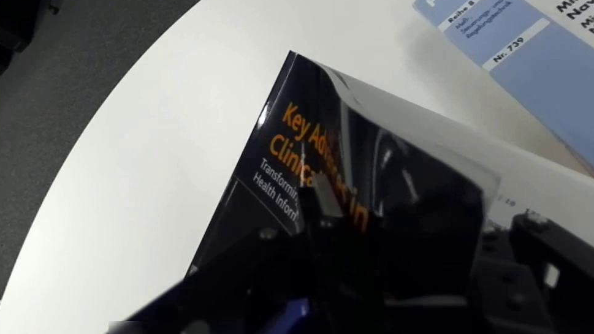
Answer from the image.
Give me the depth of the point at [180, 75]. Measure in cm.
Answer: Roughly 54.1 cm
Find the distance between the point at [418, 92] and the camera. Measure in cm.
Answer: Roughly 33.3 cm
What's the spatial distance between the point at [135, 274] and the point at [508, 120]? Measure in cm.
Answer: Roughly 41.4 cm
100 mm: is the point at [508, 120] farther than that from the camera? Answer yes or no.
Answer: Yes
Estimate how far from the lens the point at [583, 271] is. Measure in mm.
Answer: Roughly 108 mm
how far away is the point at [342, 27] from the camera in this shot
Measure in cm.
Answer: Roughly 39.4 cm
